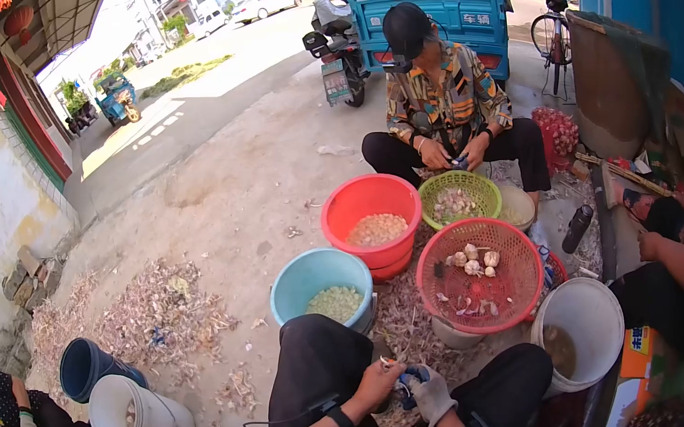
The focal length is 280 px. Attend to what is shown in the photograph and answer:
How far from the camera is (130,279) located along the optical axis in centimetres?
139.6

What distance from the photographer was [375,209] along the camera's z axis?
3.856 feet

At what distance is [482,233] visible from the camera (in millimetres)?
793

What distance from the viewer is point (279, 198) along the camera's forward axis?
1.561 meters

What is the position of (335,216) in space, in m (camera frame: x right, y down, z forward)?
(-0.024, 0.013, 1.095)

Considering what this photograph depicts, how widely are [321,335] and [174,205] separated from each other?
1.804m

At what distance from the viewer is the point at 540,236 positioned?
0.945 m

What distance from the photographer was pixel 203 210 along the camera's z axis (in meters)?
1.684

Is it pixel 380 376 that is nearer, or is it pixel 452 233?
pixel 380 376

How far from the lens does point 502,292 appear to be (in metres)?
0.708

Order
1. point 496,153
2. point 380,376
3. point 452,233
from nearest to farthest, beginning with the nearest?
point 380,376 < point 452,233 < point 496,153

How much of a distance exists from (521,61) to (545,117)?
0.955 meters

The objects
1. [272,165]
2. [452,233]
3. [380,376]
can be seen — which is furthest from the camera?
[272,165]

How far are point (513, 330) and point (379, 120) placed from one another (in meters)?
1.563

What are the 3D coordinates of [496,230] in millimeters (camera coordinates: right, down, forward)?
(472, 57, 770)

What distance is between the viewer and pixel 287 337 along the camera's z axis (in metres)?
0.543

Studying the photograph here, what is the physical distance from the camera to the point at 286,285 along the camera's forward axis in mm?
906

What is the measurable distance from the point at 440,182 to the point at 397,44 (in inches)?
21.51

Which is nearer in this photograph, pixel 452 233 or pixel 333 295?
pixel 452 233

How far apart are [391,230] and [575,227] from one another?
0.781 m

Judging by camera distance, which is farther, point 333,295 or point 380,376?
point 333,295

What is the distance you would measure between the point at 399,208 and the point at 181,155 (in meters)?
2.110

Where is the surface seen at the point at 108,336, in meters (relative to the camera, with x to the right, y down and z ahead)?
(-1.312, 0.749, 1.100)
